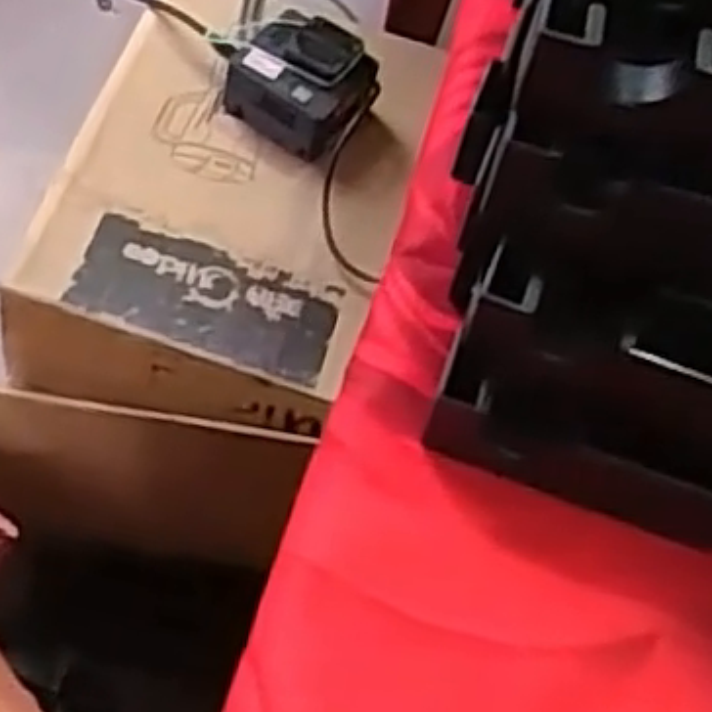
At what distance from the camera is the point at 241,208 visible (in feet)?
2.607

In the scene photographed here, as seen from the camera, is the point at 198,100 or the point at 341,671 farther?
the point at 198,100

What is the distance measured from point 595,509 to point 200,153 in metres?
0.523

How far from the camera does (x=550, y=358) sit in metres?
0.327

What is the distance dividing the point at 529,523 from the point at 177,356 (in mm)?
417

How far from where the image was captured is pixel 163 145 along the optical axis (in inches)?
31.84

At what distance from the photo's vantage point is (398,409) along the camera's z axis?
36.0cm

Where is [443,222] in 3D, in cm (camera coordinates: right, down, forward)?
(2.8, -4.4, 40.3)

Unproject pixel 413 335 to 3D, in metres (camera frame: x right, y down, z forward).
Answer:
(0.017, -0.007, 0.375)

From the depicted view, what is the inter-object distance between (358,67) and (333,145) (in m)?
0.056

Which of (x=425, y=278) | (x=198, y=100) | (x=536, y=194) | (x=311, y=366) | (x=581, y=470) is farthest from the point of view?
(x=198, y=100)

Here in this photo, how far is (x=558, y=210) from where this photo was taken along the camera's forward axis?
1.025 feet

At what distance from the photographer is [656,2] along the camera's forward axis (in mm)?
300

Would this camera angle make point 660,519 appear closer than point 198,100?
Yes

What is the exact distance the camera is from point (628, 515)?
0.351 meters

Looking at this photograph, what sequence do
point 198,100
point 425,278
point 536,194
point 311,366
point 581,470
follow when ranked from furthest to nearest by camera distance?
point 198,100 > point 311,366 > point 425,278 > point 581,470 > point 536,194

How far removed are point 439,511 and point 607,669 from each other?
0.184 ft

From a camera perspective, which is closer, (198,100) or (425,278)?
(425,278)

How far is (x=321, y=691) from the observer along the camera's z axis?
31.4 cm

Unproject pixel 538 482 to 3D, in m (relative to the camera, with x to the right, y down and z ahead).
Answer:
(0.049, 0.034, 0.353)

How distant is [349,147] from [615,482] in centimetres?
52.9

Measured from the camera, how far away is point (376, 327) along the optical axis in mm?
381

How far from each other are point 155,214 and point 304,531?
18.63 inches
